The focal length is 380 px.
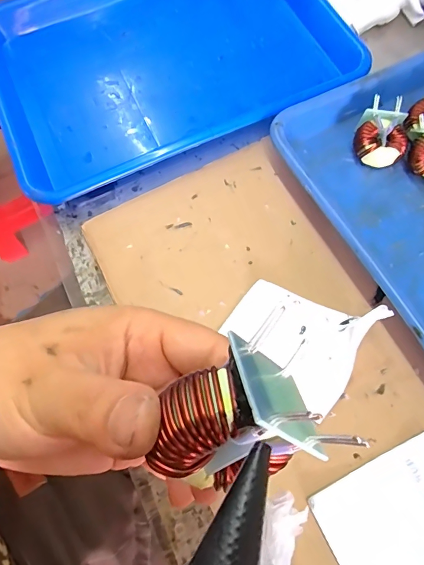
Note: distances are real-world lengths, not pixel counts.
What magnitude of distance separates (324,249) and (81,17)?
357 millimetres

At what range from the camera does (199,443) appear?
10.0 centimetres

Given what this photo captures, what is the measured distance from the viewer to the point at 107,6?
0.41m

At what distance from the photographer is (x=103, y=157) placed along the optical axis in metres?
0.35

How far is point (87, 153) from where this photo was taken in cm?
35.4

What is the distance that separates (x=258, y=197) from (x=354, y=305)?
11.9 centimetres

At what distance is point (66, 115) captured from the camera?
369 millimetres

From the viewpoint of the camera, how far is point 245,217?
0.32 metres

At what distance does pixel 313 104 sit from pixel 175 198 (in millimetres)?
145

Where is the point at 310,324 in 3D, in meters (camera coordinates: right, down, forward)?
(0.074, 0.032, 0.285)

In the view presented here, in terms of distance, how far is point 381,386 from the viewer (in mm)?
275

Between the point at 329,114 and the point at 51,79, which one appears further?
the point at 51,79

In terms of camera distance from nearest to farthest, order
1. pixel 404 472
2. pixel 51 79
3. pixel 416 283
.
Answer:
pixel 404 472 → pixel 416 283 → pixel 51 79

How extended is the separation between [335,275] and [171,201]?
148 millimetres

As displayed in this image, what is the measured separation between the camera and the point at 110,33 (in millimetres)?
403

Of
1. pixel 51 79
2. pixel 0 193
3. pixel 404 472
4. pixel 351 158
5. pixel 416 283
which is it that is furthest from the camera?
pixel 0 193

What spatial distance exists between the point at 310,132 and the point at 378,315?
0.17m

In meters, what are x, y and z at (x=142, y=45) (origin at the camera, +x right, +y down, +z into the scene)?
(-0.074, -0.251, 0.404)

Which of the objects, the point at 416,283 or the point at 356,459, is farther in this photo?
the point at 416,283

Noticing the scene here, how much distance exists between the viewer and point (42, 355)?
0.437 ft

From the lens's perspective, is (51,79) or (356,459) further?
(51,79)

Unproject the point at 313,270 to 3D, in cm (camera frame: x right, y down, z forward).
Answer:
(8.1, -0.9, 30.4)

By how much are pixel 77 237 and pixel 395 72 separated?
318 millimetres
